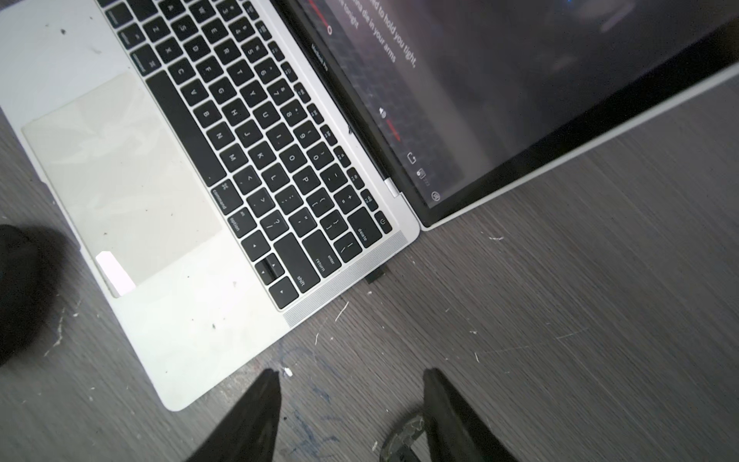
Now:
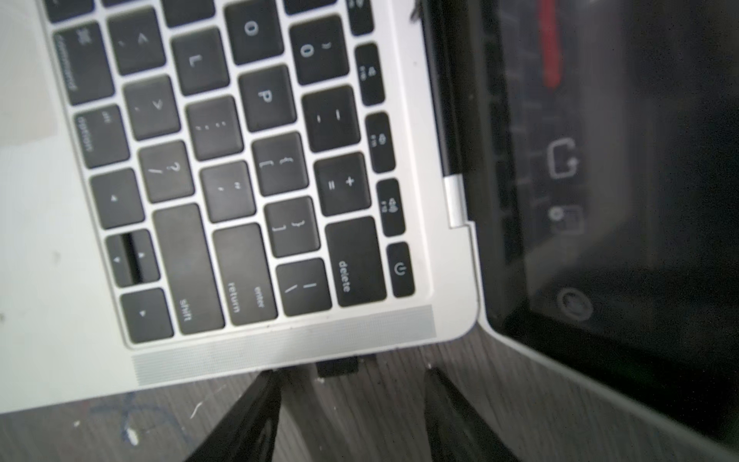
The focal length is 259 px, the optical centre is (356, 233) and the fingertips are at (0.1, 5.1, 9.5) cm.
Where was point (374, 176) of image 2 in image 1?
[358, 191]
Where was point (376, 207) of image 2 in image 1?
[363, 202]
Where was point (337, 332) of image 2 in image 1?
[368, 259]
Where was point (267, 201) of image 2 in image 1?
[320, 218]
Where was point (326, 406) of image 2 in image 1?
[377, 305]
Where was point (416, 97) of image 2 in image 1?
[362, 157]
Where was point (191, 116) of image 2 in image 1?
[277, 198]
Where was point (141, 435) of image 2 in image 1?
[293, 368]
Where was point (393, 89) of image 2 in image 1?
[352, 158]
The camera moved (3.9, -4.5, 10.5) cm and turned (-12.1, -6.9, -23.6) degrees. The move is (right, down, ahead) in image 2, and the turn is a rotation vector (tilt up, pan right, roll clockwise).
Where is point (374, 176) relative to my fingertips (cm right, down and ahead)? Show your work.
Match in image 1: (358, 191)
Lens distortion: small
With the camera's turn undone = (358, 191) rotated by (12.1, 6.9, 23.6) degrees = (419, 144)
Disparity in x = 419 − 374 = 45 px
Pixels from centre = 419 − 356 = 63 px
Depth = (focal length × move right − pixels from centre × move ahead) / disparity = (259 × 3.9 − 63 × 10.5) / 45 = (1010.1 − 661.5) / 45 = 348.6 / 45 = 7.7 cm
Right of the camera = (x − centre x) × depth / focal length = (374 − 356) × 7.7 / 259 = 0.5 cm
Down from the camera = (y − centre y) × depth / focal length = (176 − 233) × 7.7 / 259 = -1.7 cm
From the fingertips = (right, down, depth) − fingertips = (0.5, -1.7, 7.7) − (0.1, 5.1, 9.5) = (0.4, -6.8, -1.8) cm
Would closing now pinch that exact spot? no
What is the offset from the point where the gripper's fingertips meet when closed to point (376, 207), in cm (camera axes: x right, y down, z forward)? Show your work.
Match in image 1: (363, 202)
Lens distortion: small, but non-square pixels can throw off triangulation
Depth by eye ≈ 8.3 cm
Right of the camera = (x − centre x) × depth / focal length = (376 − 356) × 8.3 / 259 = 0.6 cm
Down from the camera = (y − centre y) × depth / focal length = (207 − 233) × 8.3 / 259 = -0.8 cm
From the fingertips = (right, down, depth) − fingertips = (0.6, -0.8, 8.3) − (0.1, 5.1, 9.5) = (0.5, -5.9, -1.2) cm
Would closing now pinch that exact spot? no
